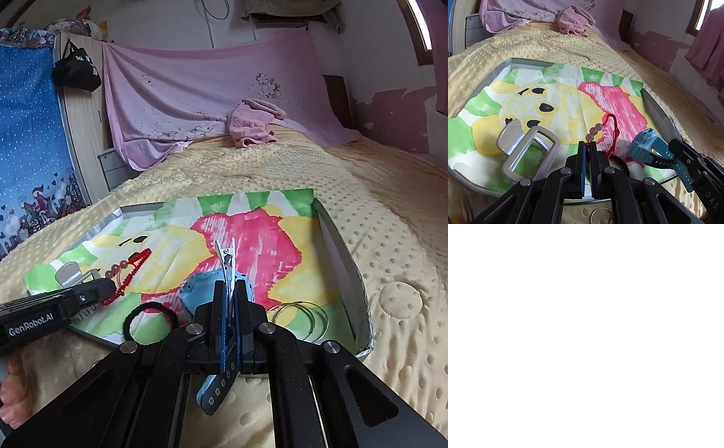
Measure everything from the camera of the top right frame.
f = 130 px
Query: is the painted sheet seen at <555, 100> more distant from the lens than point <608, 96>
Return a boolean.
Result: false
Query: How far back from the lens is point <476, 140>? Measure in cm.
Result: About 10.3 cm from the camera.
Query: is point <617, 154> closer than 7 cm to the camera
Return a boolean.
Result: false
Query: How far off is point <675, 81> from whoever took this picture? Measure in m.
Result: 0.942 m or so.
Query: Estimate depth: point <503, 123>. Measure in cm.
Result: Point <503, 123> sits about 14.4 cm away.
